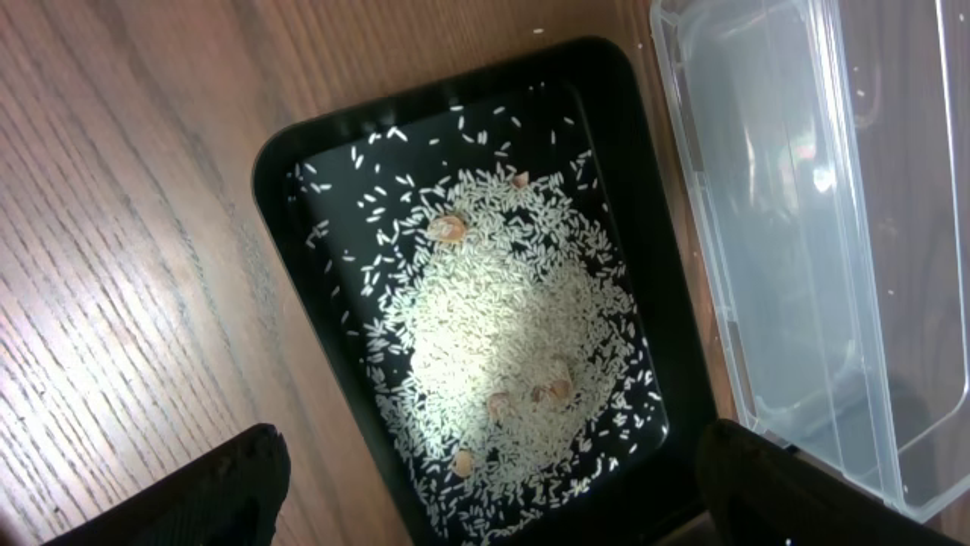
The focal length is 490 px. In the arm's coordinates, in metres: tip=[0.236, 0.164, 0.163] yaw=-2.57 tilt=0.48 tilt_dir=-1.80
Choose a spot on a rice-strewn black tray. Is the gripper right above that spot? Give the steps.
Rice-strewn black tray: pixel (573, 82)
Going straight down, the gripper lands at: (371, 295)
Gap right in the image ≈ 0.112 m
Gap up in the image ≈ 0.117 m
Image right, in the arm's axes = (cos(yaw), sin(yaw)) = (cos(-2.57), sin(-2.57)) = (-0.841, -0.541)
Image up, in the arm's axes = (-sin(yaw), cos(yaw)) = (0.541, -0.841)
Move = gap right · image right + gap up · image up = 0.112 · (-0.841, -0.541) + 0.117 · (0.541, -0.841) = (-0.031, -0.159) m
Goal = tip + move = (0.236, 0.164) + (-0.031, -0.159) = (0.205, 0.005) m
Distance to move = √((-0.031)² + (-0.159)²) = 0.162 m
Lined up (within 0.02 m)? 0.162 ≥ 0.02, so no
